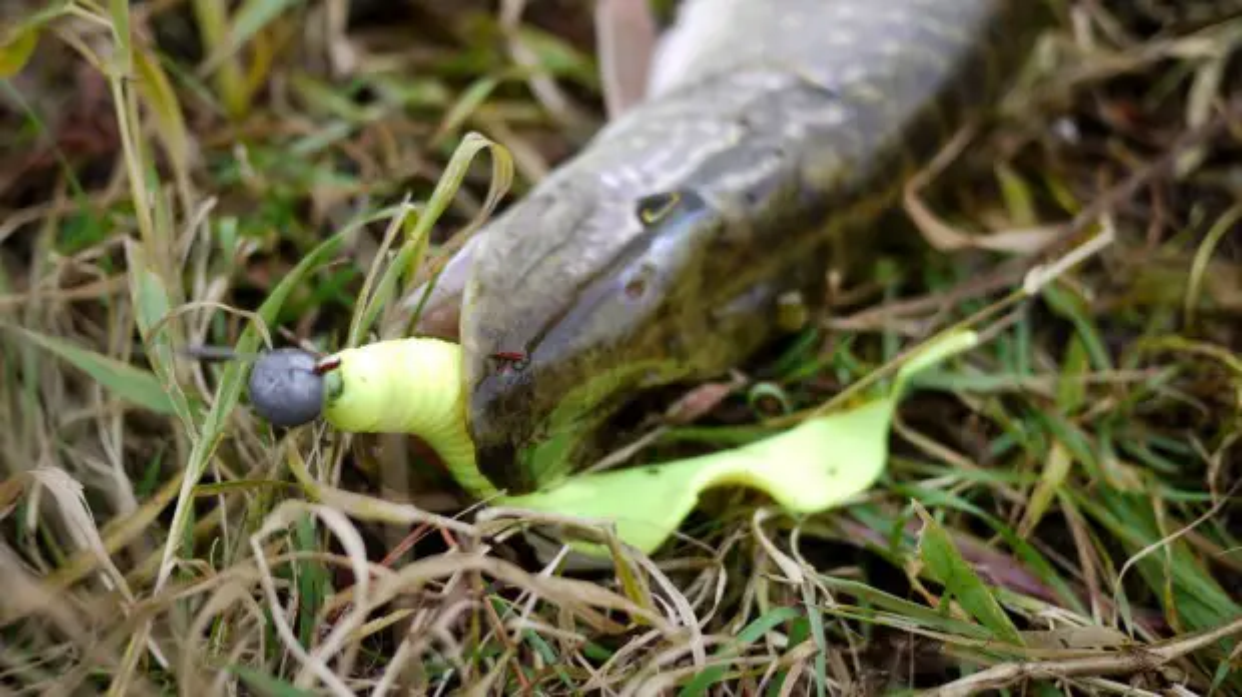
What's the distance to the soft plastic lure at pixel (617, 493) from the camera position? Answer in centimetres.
Approximately 29.6 centimetres.
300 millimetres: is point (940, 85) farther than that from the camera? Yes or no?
yes
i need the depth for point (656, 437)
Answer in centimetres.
Looks like 31.1 centimetres.
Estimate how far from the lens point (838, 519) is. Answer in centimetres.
Depth: 30.8 centimetres.
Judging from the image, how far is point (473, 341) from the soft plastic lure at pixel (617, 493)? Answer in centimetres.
approx 4.2 centimetres
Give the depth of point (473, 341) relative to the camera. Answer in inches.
It's 10.6 inches away.
